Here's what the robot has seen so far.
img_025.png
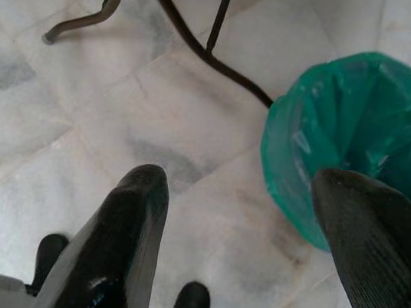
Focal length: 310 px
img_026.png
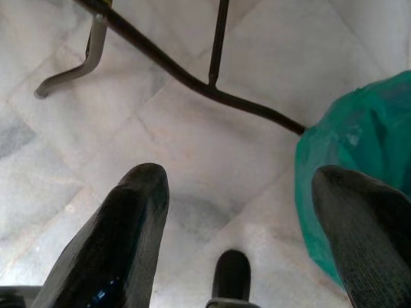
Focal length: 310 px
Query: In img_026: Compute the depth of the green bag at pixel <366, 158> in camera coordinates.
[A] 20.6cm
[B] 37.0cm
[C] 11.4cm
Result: [B] 37.0cm
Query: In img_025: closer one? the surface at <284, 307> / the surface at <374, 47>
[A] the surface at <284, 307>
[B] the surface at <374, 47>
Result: [A] the surface at <284, 307>
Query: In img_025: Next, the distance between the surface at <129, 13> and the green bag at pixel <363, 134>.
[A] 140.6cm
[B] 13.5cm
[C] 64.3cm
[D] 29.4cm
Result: [C] 64.3cm
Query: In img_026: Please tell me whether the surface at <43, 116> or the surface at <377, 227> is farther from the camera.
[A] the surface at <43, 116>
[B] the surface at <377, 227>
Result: [A] the surface at <43, 116>
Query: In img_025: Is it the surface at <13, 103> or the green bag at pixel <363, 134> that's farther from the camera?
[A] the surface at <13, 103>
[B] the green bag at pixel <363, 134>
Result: [A] the surface at <13, 103>
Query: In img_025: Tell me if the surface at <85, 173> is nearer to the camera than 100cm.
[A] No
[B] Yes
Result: [B] Yes
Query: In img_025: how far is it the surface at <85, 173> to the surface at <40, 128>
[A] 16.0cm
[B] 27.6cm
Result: [A] 16.0cm
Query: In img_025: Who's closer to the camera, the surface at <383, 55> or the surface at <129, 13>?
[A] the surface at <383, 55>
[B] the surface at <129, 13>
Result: [A] the surface at <383, 55>
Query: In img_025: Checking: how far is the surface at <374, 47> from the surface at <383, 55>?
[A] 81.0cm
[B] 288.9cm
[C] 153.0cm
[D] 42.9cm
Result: [D] 42.9cm
